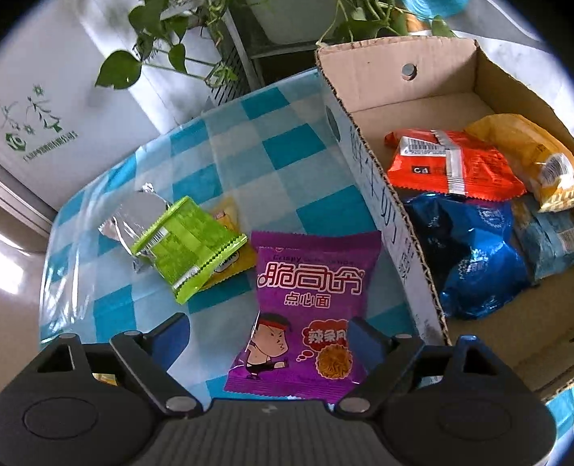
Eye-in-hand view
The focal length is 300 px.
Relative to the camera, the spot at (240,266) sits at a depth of 8.7 in.
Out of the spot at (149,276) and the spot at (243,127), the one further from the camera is the spot at (243,127).
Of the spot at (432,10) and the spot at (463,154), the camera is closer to the spot at (463,154).
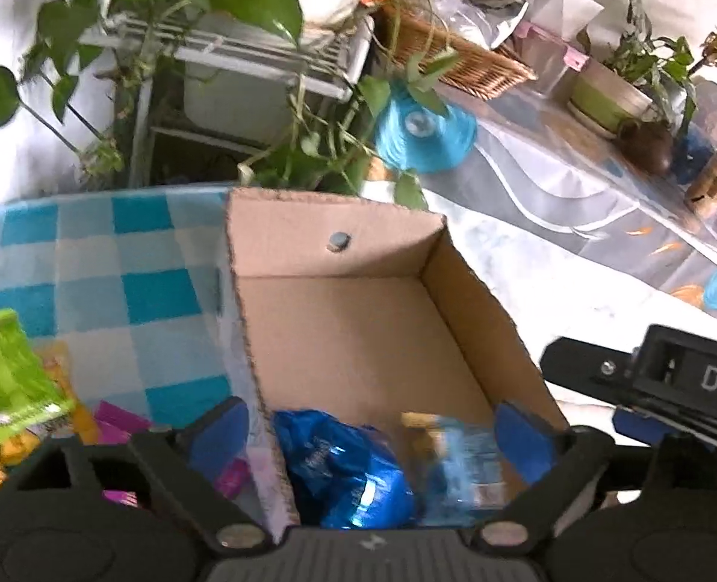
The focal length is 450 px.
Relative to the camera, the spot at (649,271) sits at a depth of 21.1 in.
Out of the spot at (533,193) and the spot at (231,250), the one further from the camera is the spot at (533,193).
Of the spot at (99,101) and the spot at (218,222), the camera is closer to the spot at (218,222).
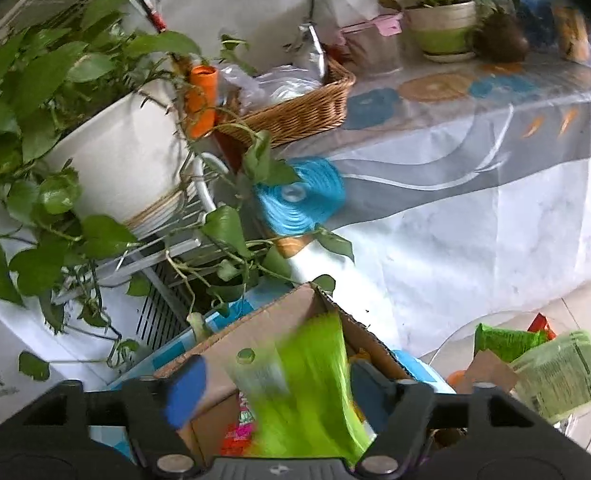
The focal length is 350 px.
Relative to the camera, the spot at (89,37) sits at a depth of 10.4 in.
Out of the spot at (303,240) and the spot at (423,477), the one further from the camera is the spot at (303,240).
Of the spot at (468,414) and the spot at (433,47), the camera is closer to the spot at (468,414).
